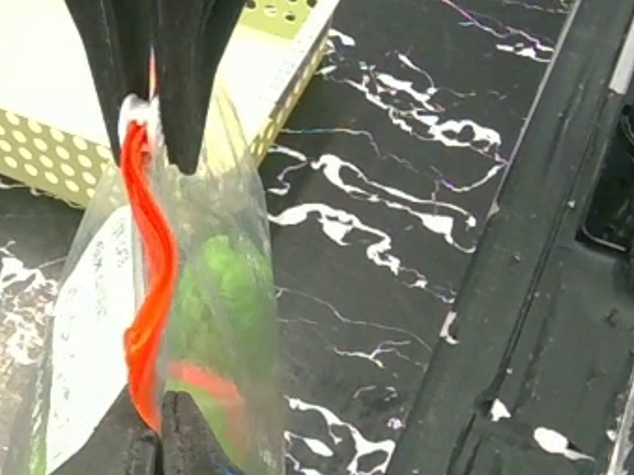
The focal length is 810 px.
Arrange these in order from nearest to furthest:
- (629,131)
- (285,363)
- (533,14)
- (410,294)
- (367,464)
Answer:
(367,464) → (285,363) → (410,294) → (629,131) → (533,14)

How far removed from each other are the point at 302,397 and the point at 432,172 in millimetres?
179

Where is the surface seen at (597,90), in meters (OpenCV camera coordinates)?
(0.185, -0.097, 0.594)

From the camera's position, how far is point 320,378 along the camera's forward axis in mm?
441

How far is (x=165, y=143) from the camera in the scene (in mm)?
204

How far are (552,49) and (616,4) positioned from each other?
0.077 m

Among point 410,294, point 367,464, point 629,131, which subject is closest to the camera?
point 367,464

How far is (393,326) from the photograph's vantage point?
1.527ft

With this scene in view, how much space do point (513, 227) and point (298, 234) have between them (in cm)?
13.1

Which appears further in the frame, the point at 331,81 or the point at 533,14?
the point at 533,14

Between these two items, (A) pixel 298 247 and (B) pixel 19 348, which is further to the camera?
(A) pixel 298 247

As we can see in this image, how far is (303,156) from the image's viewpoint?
53.4 centimetres

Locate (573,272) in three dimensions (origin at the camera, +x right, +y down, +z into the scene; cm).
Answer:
(14.6, 2.1, 50.3)

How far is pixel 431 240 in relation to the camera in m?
0.504

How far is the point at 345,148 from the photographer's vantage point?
0.540 meters

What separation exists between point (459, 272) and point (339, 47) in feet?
0.649

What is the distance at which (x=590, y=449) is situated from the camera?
0.436 metres

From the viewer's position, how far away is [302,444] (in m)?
0.418

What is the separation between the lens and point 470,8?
0.631 metres

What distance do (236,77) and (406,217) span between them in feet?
0.512

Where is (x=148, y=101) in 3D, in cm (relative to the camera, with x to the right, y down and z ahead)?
(-4.2, -3.4, 20.2)

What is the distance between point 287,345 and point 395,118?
0.188 meters
